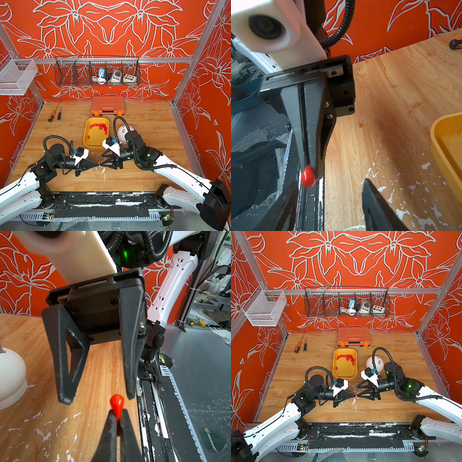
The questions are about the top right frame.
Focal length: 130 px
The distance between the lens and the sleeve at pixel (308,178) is 9.5 cm.
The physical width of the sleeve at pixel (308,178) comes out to 1.0 cm.
